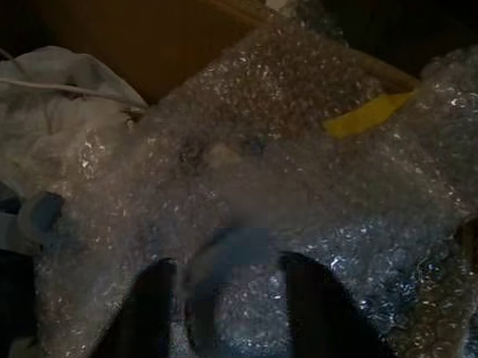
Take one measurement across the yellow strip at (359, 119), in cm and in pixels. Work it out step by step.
Actual span: about 4.4 cm
Endpoints: (330, 134), (413, 93)
Span in pixels = sqrt((413 - 330)^2 + (134 - 93)^2) = 93 px
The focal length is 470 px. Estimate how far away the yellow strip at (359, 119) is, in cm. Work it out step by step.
Distance = focal length * actual span / span in pixels = 470 * 4.4 / 93 = 22.2 cm
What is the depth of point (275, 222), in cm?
19.8
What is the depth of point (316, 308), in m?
0.090
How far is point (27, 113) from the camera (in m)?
0.378
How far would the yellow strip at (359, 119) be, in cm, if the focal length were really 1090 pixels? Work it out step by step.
Distance = focal length * actual span / span in pixels = 1090 * 4.4 / 93 = 51.6 cm
